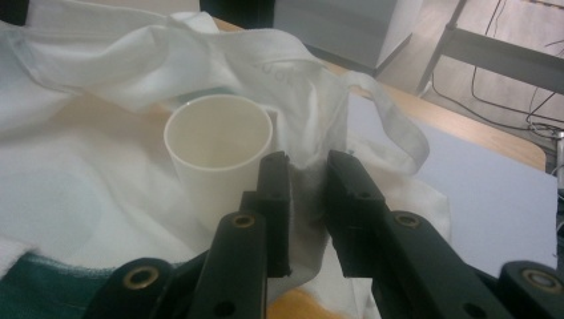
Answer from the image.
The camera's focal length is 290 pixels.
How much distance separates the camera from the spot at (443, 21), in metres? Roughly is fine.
2.59 m
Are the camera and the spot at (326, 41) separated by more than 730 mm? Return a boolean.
true
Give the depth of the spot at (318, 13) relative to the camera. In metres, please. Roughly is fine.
1.70 m
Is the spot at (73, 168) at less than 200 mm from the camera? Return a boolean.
false
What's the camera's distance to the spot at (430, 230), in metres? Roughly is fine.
0.06 m
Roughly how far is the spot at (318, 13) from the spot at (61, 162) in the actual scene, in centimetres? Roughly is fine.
172 cm
